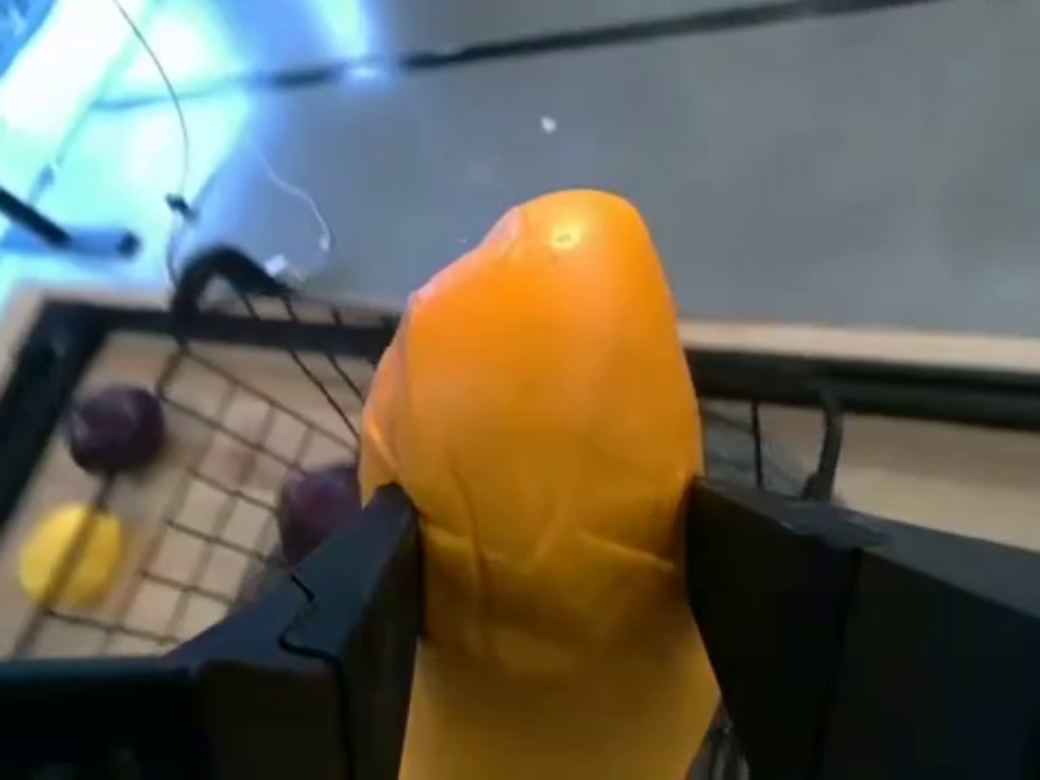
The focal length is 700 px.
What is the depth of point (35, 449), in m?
0.54
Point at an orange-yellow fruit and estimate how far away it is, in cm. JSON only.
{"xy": [542, 412], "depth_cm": 9.0}
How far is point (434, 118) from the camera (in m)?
1.96
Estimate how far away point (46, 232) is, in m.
2.36
